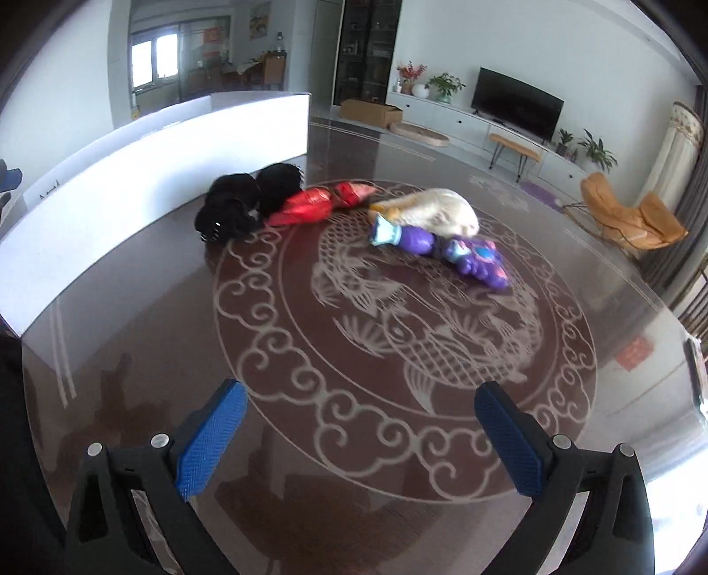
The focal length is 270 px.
(1) What's the depth to the purple toy near (447, 252)? (in metres) Format: JSON
Solution: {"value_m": 0.208}
(2) Is the red shiny packet near (316, 204) in excess of 0.3 metres from the lens? Format: JSON
Solution: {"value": false}
(3) In this picture, how far from the camera is the point at (142, 191)? (in metres) Format: JSON
Solution: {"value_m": 0.197}
(4) What's the straight distance from the purple toy near (447, 252) over to the white box near (155, 164)? (in metres) Format: JSON
Solution: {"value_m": 0.296}
(5) Camera distance of the brown patterned table near (132, 309)? (in metres) Format: JSON
Solution: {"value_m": 0.156}
